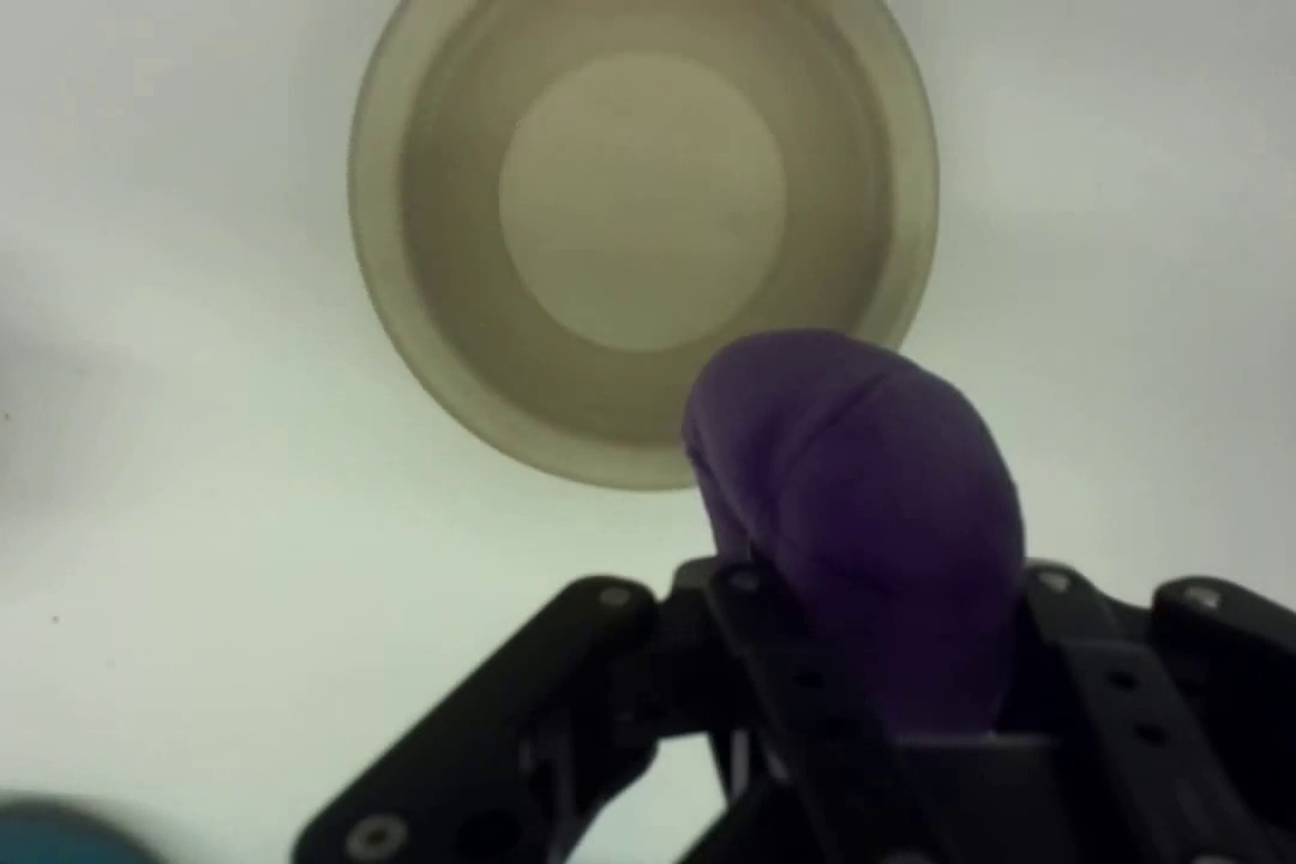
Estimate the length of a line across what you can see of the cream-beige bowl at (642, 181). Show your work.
Actual span ≈ 15.5 cm
Edge pixels: (357, 244), (933, 244)
Apparent span = 933 - 357 = 576 px
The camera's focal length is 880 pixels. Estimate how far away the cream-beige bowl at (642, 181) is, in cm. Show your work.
Distance from the camera = focal length · actual span / apparent span = 880 · 15.5 / 576 = 23.7 cm
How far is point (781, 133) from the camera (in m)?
0.263
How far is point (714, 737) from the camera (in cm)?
10.6
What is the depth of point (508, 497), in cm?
28.4
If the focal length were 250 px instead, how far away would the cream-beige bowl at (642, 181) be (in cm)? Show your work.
Distance from the camera = focal length · actual span / apparent span = 250 · 15.5 / 576 = 6.7 cm
